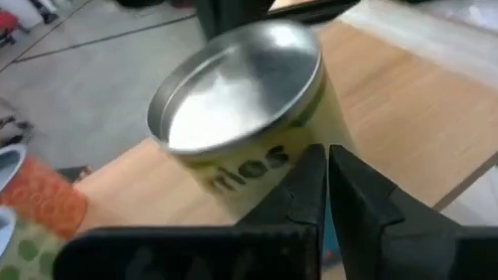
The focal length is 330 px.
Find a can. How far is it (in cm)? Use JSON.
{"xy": [15, 246], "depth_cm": 15.7}
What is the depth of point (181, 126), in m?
0.105
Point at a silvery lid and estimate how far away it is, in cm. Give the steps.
Location: (234, 89)
Edges: (150, 128), (318, 44)
Span in the image = sqrt((318 - 150)^2 + (128 - 44)^2) = 188 px
Physical span: about 6.3 cm
Distance = focal length * physical span / span in the image = 330 * 6.3 / 188 = 11.1 cm
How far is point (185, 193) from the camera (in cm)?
21.8
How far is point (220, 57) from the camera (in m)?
0.128
